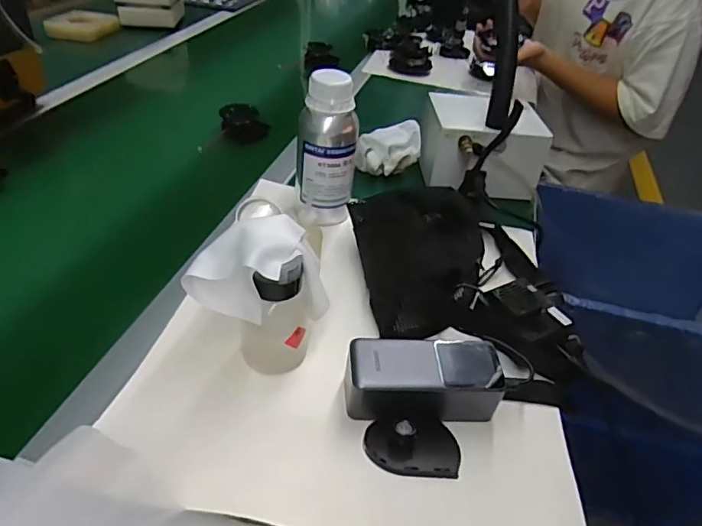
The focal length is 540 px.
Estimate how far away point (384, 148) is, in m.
0.766
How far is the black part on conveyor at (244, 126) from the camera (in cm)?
87.1
